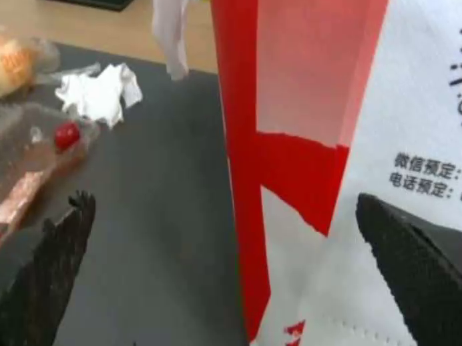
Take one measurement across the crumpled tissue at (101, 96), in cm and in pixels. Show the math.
True size ≈ 10.3 cm
Edge pixels: (62, 105), (139, 88)
Apparent size = √((139 - 62)² + (105 - 88)²) = 79 px
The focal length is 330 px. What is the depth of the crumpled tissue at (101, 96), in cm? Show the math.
Distance = focal length × true size / apparent size = 330 × 10.3 / 79 = 43.0 cm
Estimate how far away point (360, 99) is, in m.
0.116
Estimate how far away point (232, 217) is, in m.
0.346
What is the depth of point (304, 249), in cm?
15.0
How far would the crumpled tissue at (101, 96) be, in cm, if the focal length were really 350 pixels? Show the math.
Distance = focal length × true size / apparent size = 350 × 10.3 / 79 = 45.6 cm
